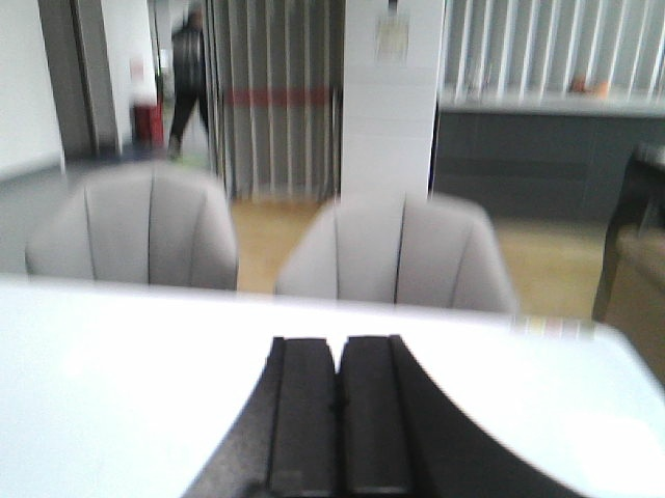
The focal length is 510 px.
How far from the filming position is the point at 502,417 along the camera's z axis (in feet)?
2.27

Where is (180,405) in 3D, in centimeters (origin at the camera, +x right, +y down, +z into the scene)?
(-20.3, 22.9, 70.2)

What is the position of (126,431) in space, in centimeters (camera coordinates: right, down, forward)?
(-25.7, 24.6, 65.4)

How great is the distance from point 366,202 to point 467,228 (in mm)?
221

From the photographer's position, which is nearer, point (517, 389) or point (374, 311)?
point (517, 389)

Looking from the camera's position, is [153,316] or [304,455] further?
[153,316]

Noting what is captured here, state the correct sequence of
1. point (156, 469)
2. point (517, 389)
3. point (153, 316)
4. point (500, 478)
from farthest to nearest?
point (153, 316) → point (517, 389) → point (156, 469) → point (500, 478)

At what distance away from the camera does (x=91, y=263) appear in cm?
126.5

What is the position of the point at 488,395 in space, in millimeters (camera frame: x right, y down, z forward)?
(228, 227, 734)

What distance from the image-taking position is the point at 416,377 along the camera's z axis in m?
0.10

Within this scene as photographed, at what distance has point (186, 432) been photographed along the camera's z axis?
65.4 cm

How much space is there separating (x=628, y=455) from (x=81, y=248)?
116.7 cm

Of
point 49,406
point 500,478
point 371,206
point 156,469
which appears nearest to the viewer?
point 500,478

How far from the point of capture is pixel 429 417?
0.273ft

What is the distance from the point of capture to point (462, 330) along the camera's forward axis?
0.90m

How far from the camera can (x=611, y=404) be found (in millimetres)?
725

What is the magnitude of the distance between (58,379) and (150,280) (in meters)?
0.57

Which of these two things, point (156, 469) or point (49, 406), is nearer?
point (156, 469)

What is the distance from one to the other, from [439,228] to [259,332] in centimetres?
44.8

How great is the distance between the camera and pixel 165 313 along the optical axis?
931 millimetres

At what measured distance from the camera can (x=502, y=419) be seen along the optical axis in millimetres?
691

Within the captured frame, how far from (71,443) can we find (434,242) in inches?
29.32
